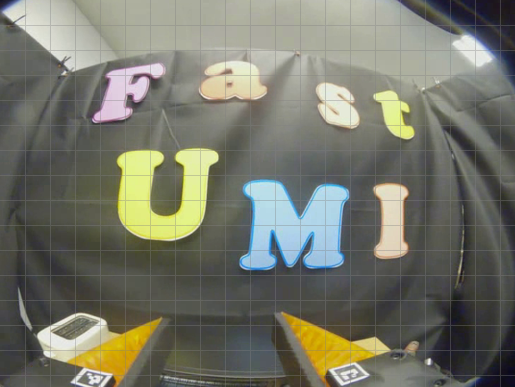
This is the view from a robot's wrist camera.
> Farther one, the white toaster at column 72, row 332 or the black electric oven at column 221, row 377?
the white toaster
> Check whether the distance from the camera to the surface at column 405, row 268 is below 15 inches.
no
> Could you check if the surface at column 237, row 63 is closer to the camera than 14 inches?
no
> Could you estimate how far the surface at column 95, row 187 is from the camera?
about 25.4 inches
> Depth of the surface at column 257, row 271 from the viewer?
about 26.3 inches
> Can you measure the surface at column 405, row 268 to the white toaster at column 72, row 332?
about 45.3 inches
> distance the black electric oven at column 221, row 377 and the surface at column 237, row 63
about 44.3 inches
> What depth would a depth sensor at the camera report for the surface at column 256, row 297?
about 25.6 inches
